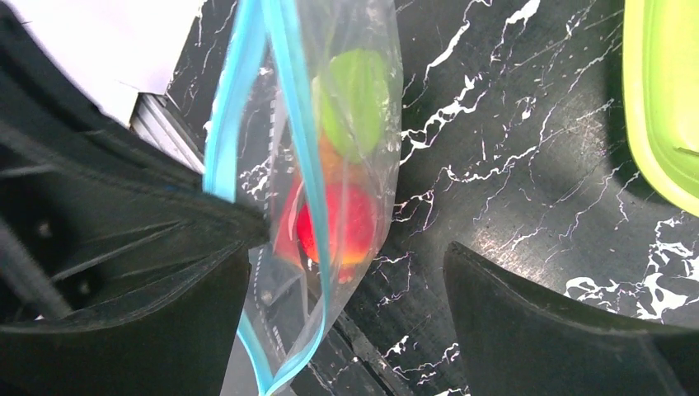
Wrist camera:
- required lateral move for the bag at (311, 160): left
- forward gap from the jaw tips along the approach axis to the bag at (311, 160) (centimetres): 1.3
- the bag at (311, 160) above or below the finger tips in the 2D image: above
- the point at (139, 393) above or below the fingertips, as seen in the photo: below
